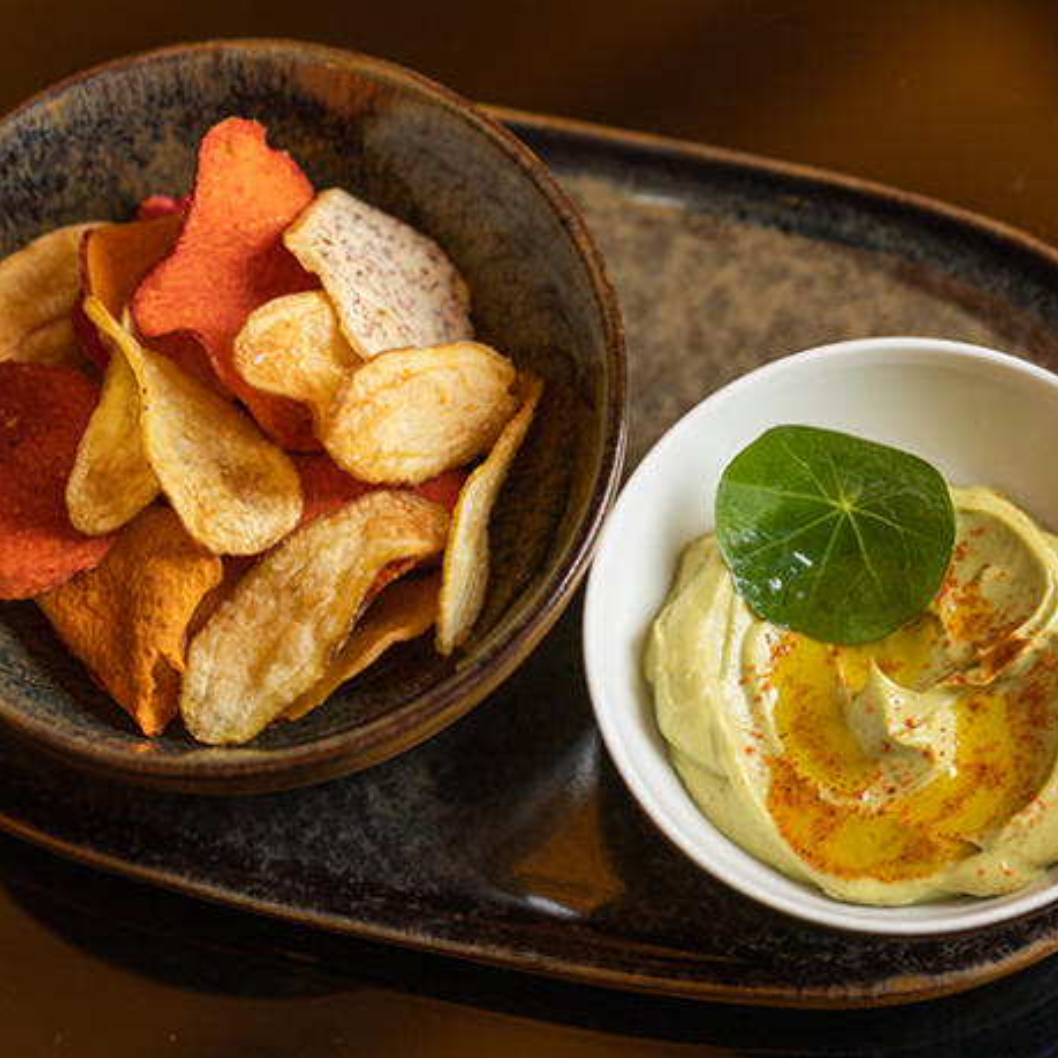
Q1. distance from camera to the orange sweet potato chip at (233, 263)?
(A) 31.9 inches
(B) 15.4 inches
A1. (B) 15.4 inches

Q2. Say the depth of the dark ceramic bowl at (148, 157).
(A) 25.8 inches
(B) 64.2 inches
(C) 16.4 inches
(D) 40.7 inches
A2. (C) 16.4 inches

Q3. If you measured the curled potato chip at (478, 524) with a tape, what would you get along its longest side?
(A) 0.9 inches
(B) 0.5 inches
(C) 1.7 inches
A3. (C) 1.7 inches

Q4. How far does the orange sweet potato chip at (233, 263) extend at its longest?
(A) 0.3 inches
(B) 1.0 inches
(C) 2.0 inches
(D) 0.5 inches
A4. (C) 2.0 inches

